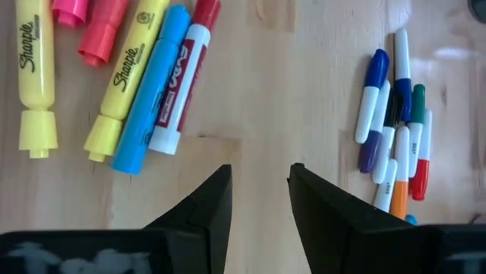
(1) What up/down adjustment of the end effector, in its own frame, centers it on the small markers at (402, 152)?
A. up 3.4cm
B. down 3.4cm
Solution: B
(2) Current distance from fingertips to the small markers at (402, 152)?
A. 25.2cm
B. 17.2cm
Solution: B
